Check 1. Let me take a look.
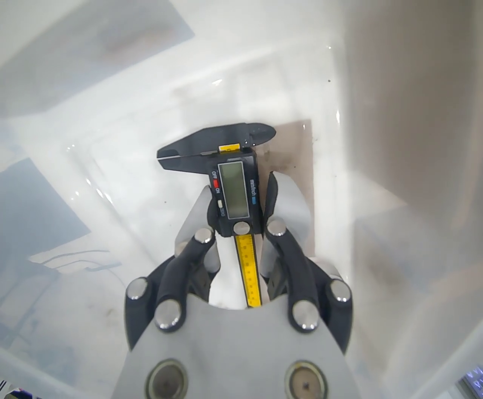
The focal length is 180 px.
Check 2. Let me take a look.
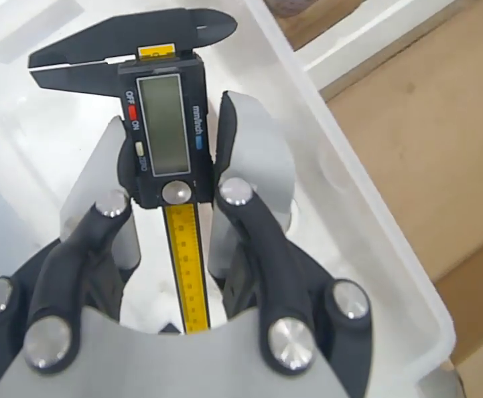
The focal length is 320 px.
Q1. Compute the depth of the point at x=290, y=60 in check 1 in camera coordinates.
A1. 3.3 inches from the camera.

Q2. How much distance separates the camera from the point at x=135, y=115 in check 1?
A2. Depth: 3.7 inches.

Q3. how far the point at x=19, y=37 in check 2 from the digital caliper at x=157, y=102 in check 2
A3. Just about 4.6 inches.

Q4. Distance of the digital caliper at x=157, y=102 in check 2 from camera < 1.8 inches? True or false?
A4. False.

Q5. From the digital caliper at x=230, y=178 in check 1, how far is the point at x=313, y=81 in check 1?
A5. It comes to 2.6 inches.

